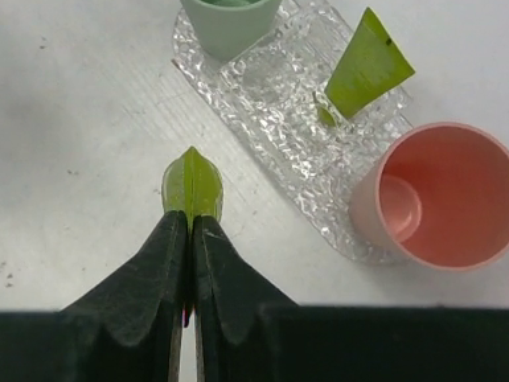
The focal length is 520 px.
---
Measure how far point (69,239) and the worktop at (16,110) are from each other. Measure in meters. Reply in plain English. About 0.13m apart.
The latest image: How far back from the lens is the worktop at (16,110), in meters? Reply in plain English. About 0.44m from the camera.
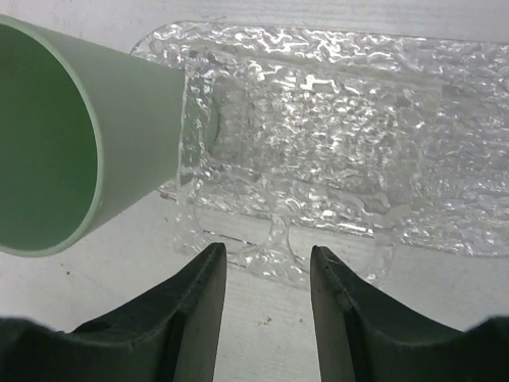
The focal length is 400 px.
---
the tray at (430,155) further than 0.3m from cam no
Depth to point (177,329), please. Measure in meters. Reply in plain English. Somewhere near 0.08m.
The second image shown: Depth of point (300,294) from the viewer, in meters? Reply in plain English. Somewhere near 0.27m.
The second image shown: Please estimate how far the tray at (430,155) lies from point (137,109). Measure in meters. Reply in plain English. Roughly 0.16m.
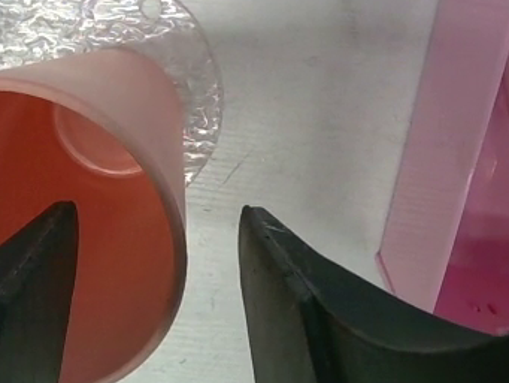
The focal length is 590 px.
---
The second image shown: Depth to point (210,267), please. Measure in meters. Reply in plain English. It's about 0.12m away.
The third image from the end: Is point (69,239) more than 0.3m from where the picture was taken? yes
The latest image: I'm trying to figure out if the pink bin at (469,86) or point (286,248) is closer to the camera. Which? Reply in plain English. It's point (286,248).
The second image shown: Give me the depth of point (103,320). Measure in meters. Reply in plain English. 0.08m, roughly.
